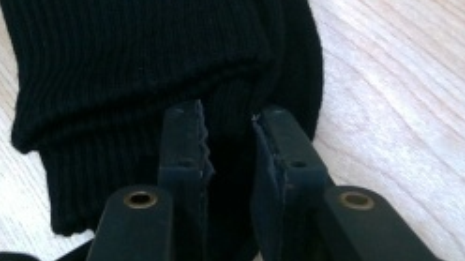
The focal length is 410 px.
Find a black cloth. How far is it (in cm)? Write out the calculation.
Position in the image: (154, 2)
Endpoints: (17, 103), (316, 33)
Size in pixels = √((316 − 17)² + (103 − 33)²) = 307 px
Physical size ≈ 8.2 cm
Depth = focal length × physical size ÷ size in pixels = 410 × 8.2 ÷ 307 = 11.0 cm
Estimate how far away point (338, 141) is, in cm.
11.7
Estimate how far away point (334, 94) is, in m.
0.12
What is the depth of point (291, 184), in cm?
6.6
